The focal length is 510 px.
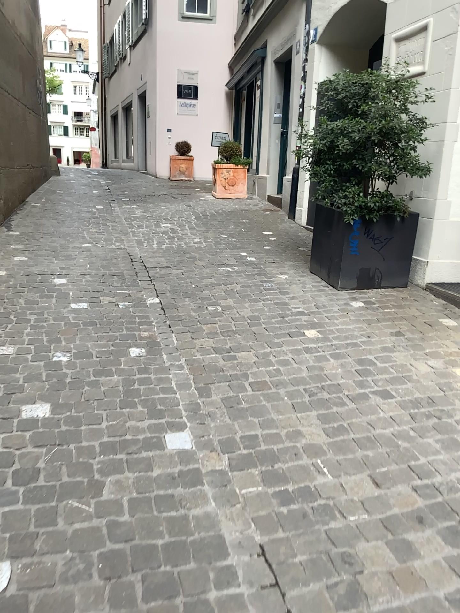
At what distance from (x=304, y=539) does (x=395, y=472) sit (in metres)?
0.53

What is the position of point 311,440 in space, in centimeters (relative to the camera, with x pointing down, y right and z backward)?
(60, 35, -218)

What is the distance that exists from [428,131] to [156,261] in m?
2.52

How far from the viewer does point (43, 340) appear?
2914 mm

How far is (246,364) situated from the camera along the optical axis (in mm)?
2812

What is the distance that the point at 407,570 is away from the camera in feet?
5.18

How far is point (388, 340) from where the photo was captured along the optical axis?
3121 mm

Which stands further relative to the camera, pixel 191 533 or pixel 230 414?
pixel 230 414

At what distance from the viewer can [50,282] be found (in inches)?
151

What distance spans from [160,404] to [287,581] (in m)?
1.05

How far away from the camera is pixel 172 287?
3982 millimetres

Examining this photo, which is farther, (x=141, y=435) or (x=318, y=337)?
(x=318, y=337)

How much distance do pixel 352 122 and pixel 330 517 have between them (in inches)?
112

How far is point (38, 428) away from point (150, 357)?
2.77ft

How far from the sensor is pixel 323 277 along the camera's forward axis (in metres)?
4.15

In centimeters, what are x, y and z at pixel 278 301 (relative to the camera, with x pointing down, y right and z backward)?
(1, 36, -372)

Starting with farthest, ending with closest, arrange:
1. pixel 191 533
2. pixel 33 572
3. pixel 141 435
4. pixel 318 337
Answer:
pixel 318 337, pixel 141 435, pixel 191 533, pixel 33 572

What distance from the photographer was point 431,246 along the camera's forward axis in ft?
13.3

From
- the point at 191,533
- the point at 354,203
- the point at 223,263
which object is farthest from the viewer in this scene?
the point at 223,263

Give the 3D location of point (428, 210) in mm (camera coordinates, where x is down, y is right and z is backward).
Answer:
(-706, 1584, -4035)

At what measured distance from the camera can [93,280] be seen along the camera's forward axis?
3998 millimetres

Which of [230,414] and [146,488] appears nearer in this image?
[146,488]

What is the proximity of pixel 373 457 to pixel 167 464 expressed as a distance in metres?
0.84
